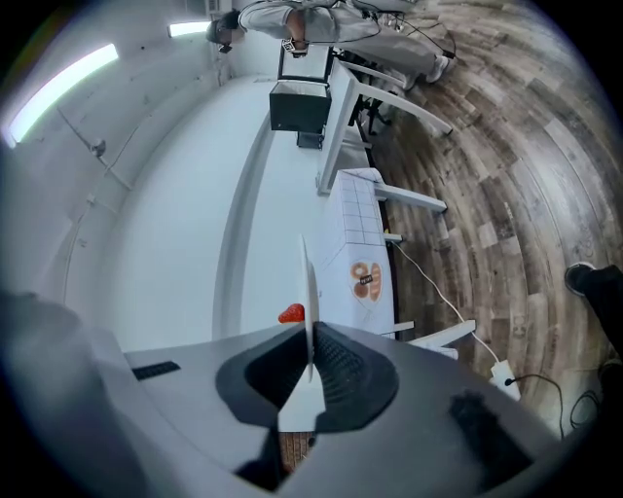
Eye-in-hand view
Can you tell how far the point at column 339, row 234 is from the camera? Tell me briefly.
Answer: Its depth is about 56.0 centimetres.
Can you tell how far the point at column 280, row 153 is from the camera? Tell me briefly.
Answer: Its depth is about 145.6 centimetres.
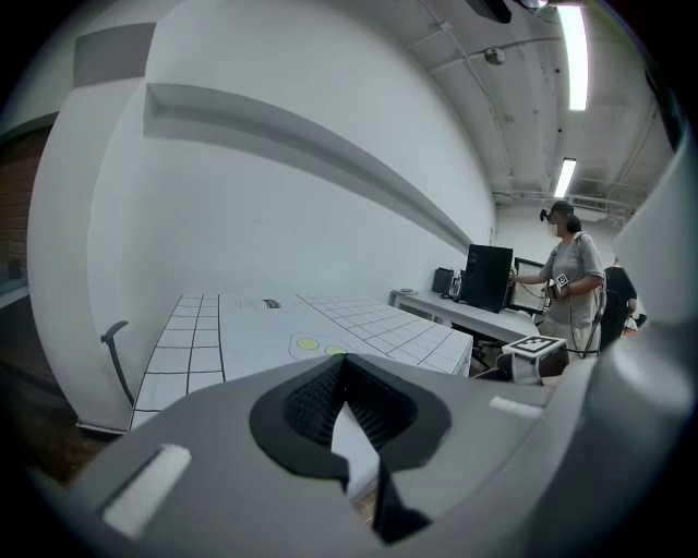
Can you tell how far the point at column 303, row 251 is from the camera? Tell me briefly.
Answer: Its depth is about 72.7 centimetres.
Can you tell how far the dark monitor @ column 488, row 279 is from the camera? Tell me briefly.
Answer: Its depth is about 98.5 centimetres.
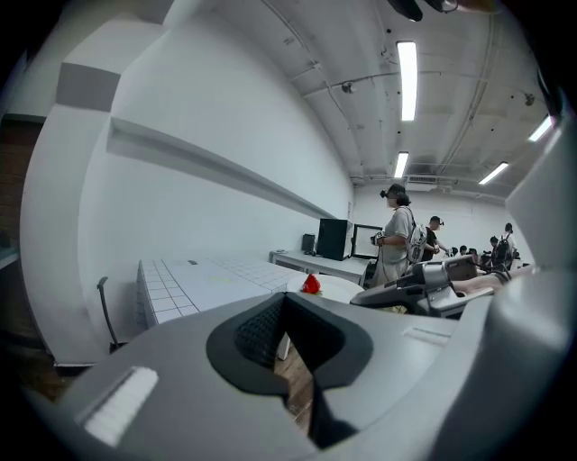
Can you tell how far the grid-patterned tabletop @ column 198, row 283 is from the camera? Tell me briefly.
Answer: Its depth is about 47.6 centimetres.
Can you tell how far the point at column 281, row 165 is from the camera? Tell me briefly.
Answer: Its depth is about 132.8 centimetres.
